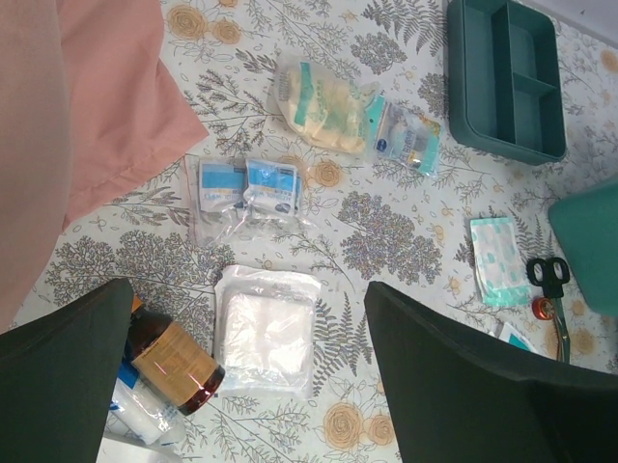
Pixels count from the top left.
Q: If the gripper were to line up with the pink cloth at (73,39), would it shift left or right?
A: left
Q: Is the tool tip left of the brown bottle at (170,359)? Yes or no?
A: No.
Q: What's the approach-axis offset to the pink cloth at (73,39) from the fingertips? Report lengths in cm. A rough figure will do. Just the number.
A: 23
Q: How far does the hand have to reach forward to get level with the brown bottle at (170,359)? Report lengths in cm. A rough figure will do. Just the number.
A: 4
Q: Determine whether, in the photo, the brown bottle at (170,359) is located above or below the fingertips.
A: Below.
